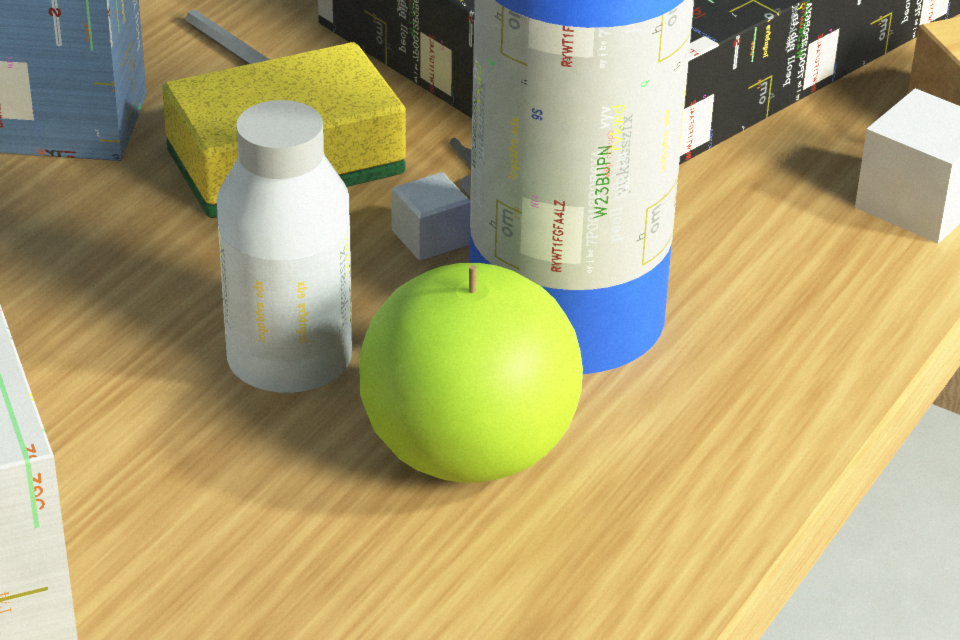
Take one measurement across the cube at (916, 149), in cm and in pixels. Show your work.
Physical size ≈ 5.7 cm
Edges: (905, 229), (925, 93)
Size in the image = sqrt((925 - 905)^2 + (229 - 93)^2) = 137 px
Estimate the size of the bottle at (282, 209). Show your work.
Physical size ≈ 11.0 cm
Edges: (278, 100), (290, 392)
Size in the image = sqrt((290 - 278)^2 + (392 - 100)^2) = 292 px
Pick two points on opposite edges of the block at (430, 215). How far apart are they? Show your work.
Physical size ≈ 3.1 cm
Edges: (420, 179), (442, 253)
Size in the image = sqrt((442 - 420)^2 + (253 - 179)^2) = 77 px
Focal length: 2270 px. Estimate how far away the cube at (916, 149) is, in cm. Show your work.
Distance = focal length * physical size / size in the image = 2270 * 5.7 / 137 = 94.4 cm
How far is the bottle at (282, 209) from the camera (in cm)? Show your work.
Distance = focal length * physical size / size in the image = 2270 * 11.0 / 292 = 85.5 cm
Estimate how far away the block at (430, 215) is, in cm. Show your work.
Distance = focal length * physical size / size in the image = 2270 * 3.1 / 77 = 91.4 cm
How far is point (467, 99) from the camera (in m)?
0.978
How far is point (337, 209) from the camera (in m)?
0.802
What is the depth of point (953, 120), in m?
0.918
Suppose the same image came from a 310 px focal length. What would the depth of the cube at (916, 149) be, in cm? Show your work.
Distance = focal length * physical size / size in the image = 310 * 5.7 / 137 = 12.9 cm
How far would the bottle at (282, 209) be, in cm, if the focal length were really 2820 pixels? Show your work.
Distance = focal length * physical size / size in the image = 2820 * 11.0 / 292 = 106.2 cm
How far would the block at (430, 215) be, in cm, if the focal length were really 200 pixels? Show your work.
Distance = focal length * physical size / size in the image = 200 * 3.1 / 77 = 8.1 cm
